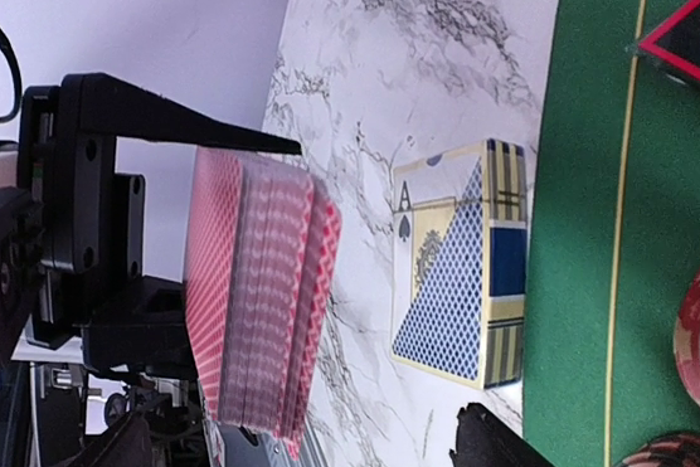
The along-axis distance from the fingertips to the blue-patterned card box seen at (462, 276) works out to 0.065 meters.
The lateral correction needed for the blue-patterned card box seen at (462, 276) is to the right.
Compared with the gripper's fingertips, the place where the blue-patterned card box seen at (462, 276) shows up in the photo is higher.
